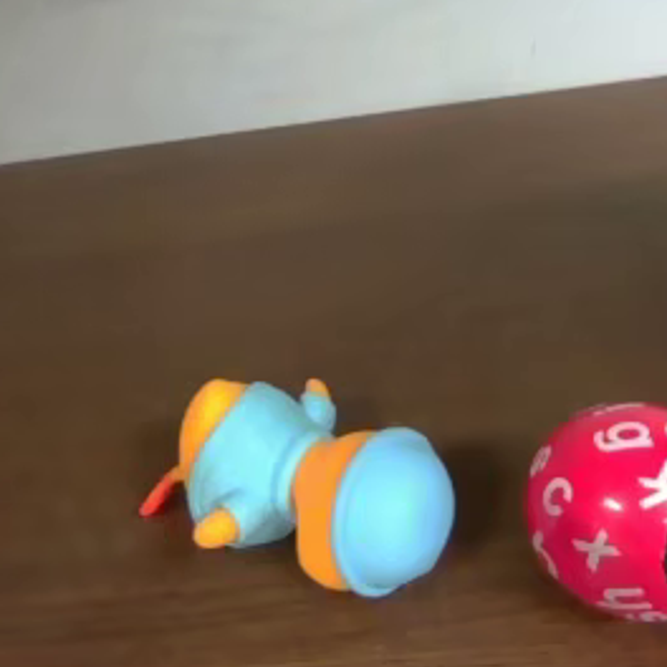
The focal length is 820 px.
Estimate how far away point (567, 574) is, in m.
0.240
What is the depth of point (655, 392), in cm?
33.0
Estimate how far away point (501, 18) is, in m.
0.584
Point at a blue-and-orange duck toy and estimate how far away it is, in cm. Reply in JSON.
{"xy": [354, 491], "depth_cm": 25.3}
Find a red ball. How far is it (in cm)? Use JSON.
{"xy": [615, 466], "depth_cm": 23.7}
